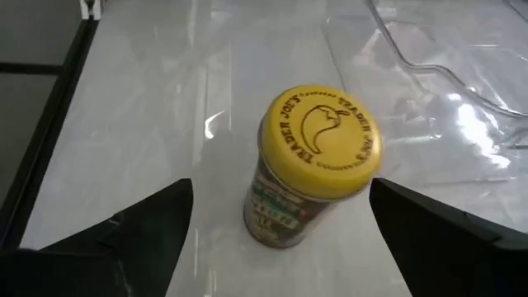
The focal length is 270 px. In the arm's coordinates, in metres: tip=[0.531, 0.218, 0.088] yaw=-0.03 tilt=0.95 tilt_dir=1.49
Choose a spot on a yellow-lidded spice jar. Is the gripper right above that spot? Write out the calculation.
Yellow-lidded spice jar: pixel (318, 161)
Spot straight below the gripper: (287, 194)
Offset right in the picture ≈ 0.008 m
Offset up in the picture ≈ 0.003 m
Picture right, in the arm's axes = (cos(yaw), sin(yaw)) = (cos(-0.03), sin(-0.03)) = (1.000, -0.030)
Picture up, in the arm's axes = (-sin(yaw), cos(yaw)) = (0.030, 1.000)
Move = offset right × picture right + offset up × picture up = 0.008 × (1.000, -0.030) + 0.003 × (0.030, 1.000) = (0.008, 0.003) m
Goal = tip + move = (0.531, 0.218) + (0.008, 0.003) = (0.539, 0.221) m
Length of the move = √(0.008² + 0.003²) = 0.009 m
Lined up (within 0.02 m)? 0.009 < 0.02, so yes
